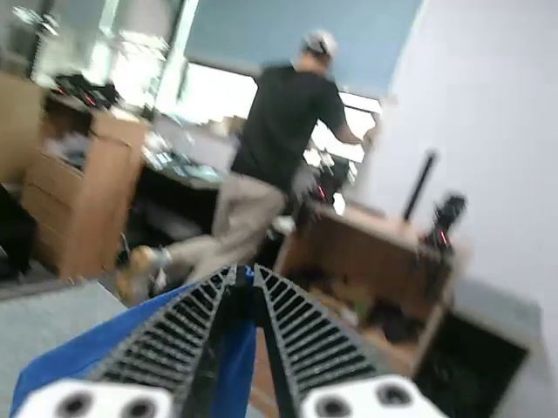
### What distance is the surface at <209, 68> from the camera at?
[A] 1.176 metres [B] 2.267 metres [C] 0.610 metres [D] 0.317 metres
B

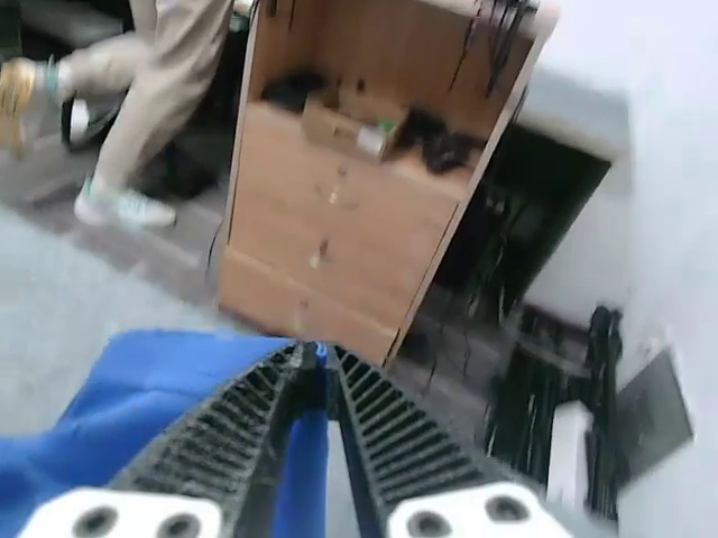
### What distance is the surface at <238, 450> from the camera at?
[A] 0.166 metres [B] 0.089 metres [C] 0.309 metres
B

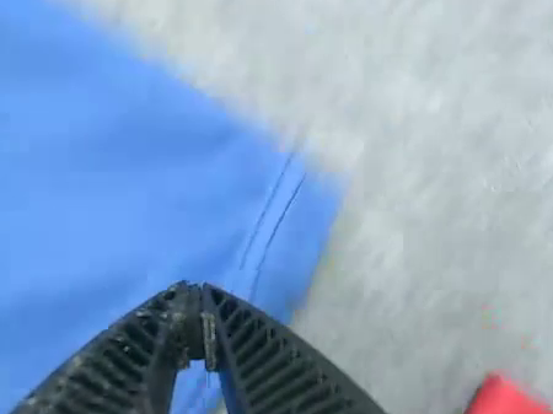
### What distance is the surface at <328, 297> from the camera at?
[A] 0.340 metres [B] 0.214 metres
B

